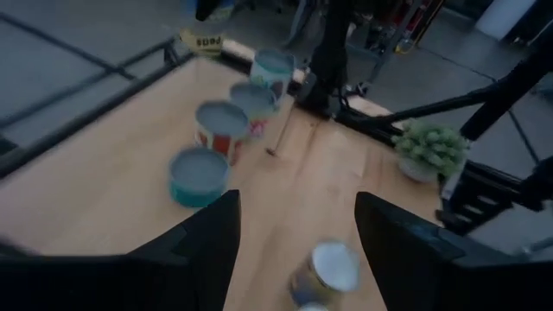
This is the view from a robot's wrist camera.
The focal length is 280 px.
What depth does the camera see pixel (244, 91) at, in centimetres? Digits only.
37.5
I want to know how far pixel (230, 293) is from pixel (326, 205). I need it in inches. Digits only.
9.7
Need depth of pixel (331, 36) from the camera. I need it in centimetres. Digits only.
62.1
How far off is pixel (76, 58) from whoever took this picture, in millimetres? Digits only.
2036
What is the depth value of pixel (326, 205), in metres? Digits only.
0.551
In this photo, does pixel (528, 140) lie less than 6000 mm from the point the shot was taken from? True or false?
true
